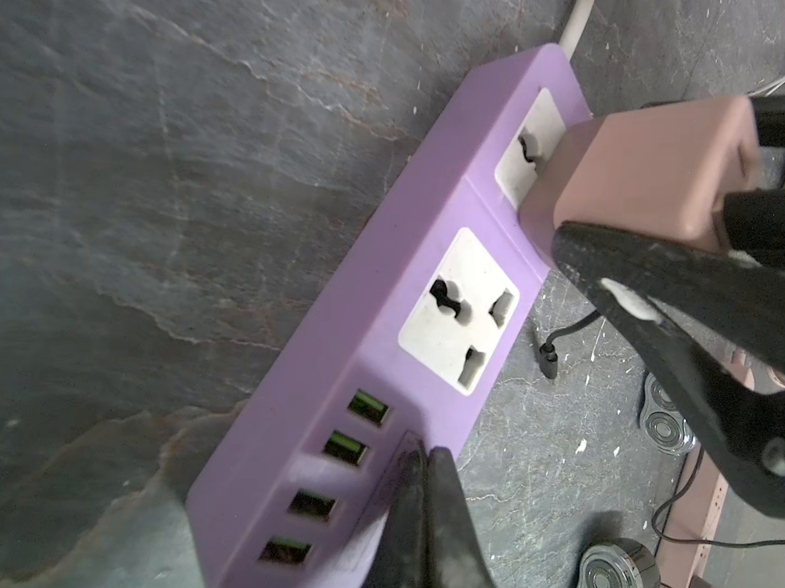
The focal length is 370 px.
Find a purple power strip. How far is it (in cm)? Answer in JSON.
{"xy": [342, 356], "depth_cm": 8.3}
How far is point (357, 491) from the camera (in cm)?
8.5
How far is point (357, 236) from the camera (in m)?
0.111
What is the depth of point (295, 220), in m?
0.099
